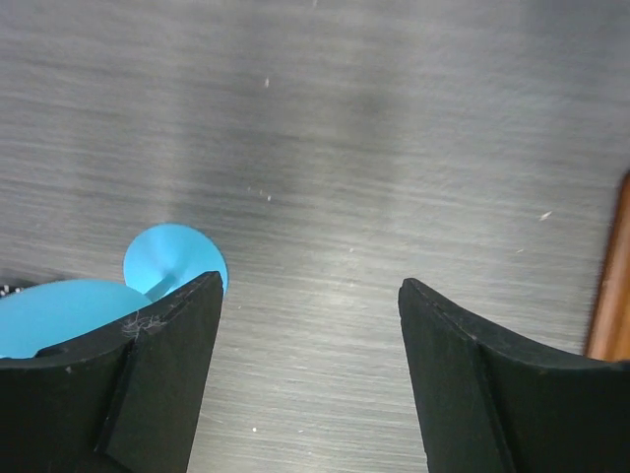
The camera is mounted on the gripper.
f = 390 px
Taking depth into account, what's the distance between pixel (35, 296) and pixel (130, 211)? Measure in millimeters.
130 mm
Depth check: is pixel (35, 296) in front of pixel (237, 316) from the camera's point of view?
Yes
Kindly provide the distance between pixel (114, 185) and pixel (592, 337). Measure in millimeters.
349 mm
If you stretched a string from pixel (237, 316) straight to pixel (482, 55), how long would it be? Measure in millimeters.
234 mm
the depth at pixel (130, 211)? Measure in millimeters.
263 mm
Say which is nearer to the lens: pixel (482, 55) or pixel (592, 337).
Pixel (482, 55)
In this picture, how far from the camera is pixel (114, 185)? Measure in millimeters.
259 mm
